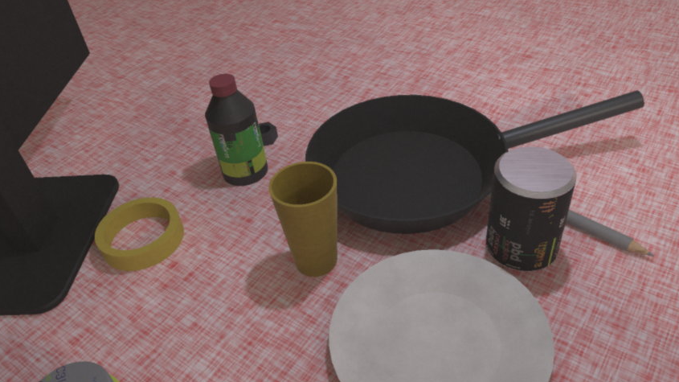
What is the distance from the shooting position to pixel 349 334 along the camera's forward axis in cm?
52.7

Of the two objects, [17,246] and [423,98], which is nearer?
[17,246]

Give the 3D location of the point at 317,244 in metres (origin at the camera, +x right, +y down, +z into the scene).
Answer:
(-0.022, 0.053, 0.562)

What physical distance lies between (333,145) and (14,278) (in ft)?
1.311

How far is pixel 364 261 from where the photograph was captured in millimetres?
610

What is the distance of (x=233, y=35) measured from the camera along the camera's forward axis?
1044 mm

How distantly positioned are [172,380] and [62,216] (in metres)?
0.290

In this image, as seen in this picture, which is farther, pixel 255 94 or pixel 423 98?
pixel 255 94

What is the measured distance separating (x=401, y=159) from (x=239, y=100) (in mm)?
218

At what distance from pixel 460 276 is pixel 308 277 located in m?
0.158

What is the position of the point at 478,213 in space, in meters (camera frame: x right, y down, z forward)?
(0.159, 0.026, 0.648)

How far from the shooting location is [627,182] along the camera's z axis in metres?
0.664

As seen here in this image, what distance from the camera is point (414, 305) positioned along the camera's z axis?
1.828 feet

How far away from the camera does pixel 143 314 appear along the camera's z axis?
1.915 feet

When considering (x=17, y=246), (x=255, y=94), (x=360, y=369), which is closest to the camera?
(x=360, y=369)

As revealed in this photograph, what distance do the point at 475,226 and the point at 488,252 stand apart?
0.041m

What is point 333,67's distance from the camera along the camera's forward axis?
0.923m

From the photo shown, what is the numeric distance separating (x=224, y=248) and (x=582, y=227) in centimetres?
39.4

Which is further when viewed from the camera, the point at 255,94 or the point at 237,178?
the point at 255,94

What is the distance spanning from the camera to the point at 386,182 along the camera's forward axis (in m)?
0.695

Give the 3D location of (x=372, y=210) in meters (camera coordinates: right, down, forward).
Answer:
(0.039, 0.023, 0.662)

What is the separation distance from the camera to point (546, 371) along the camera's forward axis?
477mm

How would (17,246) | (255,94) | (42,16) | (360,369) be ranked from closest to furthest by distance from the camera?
(360,369) → (17,246) → (42,16) → (255,94)
